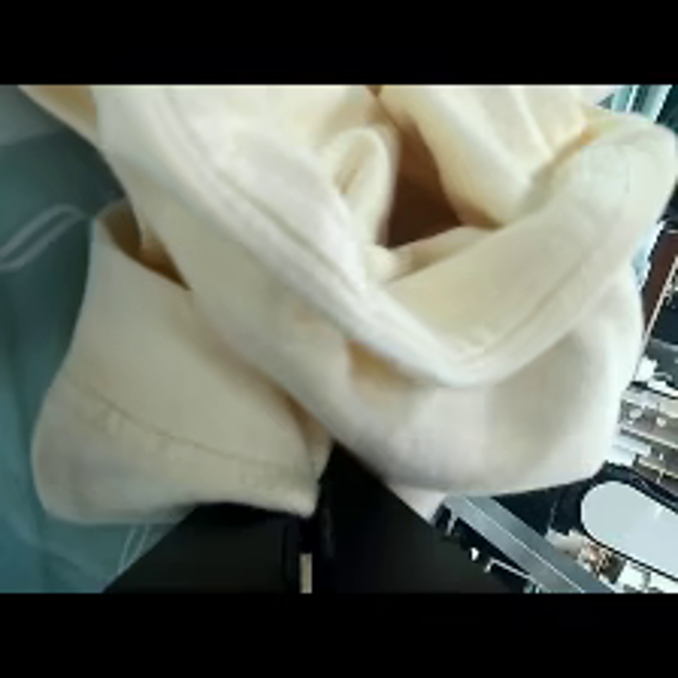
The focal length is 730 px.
**What's the distance between the spot at pixel x=34, y=149 and the spot at pixel x=34, y=367 in mm? No need to be exact. Digits only.**
44

**What depth does the camera see the spot at pixel x=22, y=189 at in mm? No need to be exact. Digits only.**
133

**Tell me the distance from the viewpoint to the spot at pixel x=43, y=325. Give it in mm. No need to be exact. Digits only.**
148

**Distance, the spot at pixel x=22, y=189 to the spot at pixel x=95, y=183 in mm? No need to be exact. Digits only.**
17

